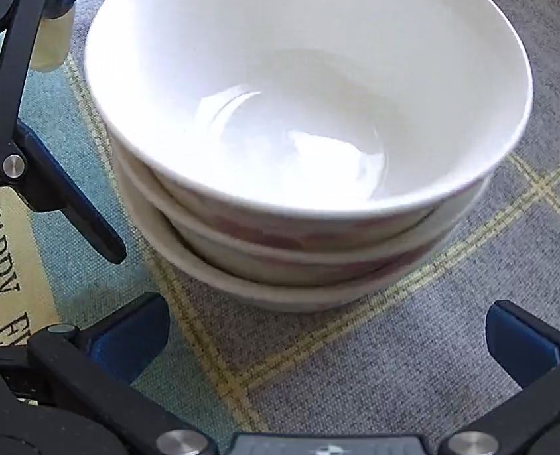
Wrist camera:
What's the range from the camera to the surface at column 375, row 432?
A) 3.4 centimeters
B) 14.8 centimeters
C) 9.1 centimeters
D) 5.6 centimeters
-> B)
Identify the one closer to the camera: the surface at column 517, row 235 or the surface at column 224, row 281.
A) the surface at column 224, row 281
B) the surface at column 517, row 235
-> A)
Where along the depth axis is the surface at column 540, row 235, counting from the camera?
A) 32.0 centimeters
B) 18.4 centimeters
-> B)
Identify the one closer to the camera: the surface at column 241, row 231 or the surface at column 430, row 300.
A) the surface at column 430, row 300
B) the surface at column 241, row 231
-> B)
